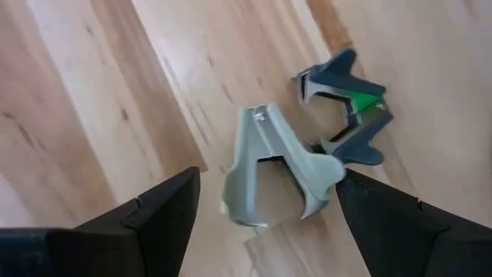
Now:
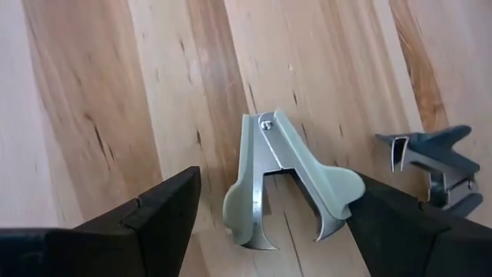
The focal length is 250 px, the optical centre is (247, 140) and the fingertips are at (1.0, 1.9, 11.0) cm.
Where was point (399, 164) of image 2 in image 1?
[304, 96]
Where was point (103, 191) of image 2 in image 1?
[41, 181]
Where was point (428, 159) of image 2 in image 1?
[333, 88]
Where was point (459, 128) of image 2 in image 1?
[342, 54]
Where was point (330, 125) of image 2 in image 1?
[248, 79]
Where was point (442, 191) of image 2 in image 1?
[353, 114]
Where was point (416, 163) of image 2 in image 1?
[321, 93]
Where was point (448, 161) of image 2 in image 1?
[352, 87]
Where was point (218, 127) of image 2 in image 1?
[141, 100]
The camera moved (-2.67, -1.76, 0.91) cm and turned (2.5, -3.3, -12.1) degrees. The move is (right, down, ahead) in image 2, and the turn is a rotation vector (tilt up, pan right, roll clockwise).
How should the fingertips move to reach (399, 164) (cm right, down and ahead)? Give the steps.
Same point in image 1: (304, 96)
Lens distortion: small
Corrected for the turn = (304, 96) rotated by (-2.5, 3.3, 12.1) degrees = (326, 121)
Shift in x = 326 - 399 = -73 px
Pixels from centre = 326 - 247 = 79 px
Depth = (focal length * move right - pixels from centre * move ahead) / shift = (250 * (-2.67) - 79 * 0.91) / (-73) = (-667.5 - 71.89) / (-73) = -739.39 / (-73) = 10.1 cm
Right of the camera = (x - centre x) * depth / focal length = (399 - 247) * 10.1 / 250 = 6.1 cm
Down from the camera = (y - centre y) * depth / focal length = (164 - 140) * 10.1 / 250 = 1.0 cm
Offset = (right, down, depth) - fingertips = (6.1, 1.0, 10.1) - (1.0, 1.9, 11.0) = (5.1, -0.9, -0.9) cm
Is that point where the fingertips would close? no
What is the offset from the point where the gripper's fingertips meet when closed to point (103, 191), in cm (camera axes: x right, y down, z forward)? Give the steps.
Same point in image 1: (41, 181)
Lens distortion: small
Corrected for the turn = (41, 181) rotated by (-2.5, 3.3, 12.1) degrees = (58, 149)
Shift in x = 58 - 103 = -45 px
Pixels from centre = 58 - 247 = -189 px
Depth = (focal length * move right - pixels from centre * move ahead) / shift = (250 * (-2.67) - (-189) * 0.91) / (-45) = (-667.5 - (-171.99)) / (-45) = -495.51 / (-45) = 11.0 cm
Right of the camera = (x - centre x) * depth / focal length = (103 - 247) * 11.0 / 250 = -6.3 cm
Down from the camera = (y - centre y) * depth / focal length = (191 - 140) * 11.0 / 250 = 2.2 cm
Offset = (right, down, depth) - fingertips = (-6.3, 2.2, 11.0) - (1.0, 1.9, 11.0) = (-7.3, 0.3, 0.0) cm
Is that point where the fingertips would close? no
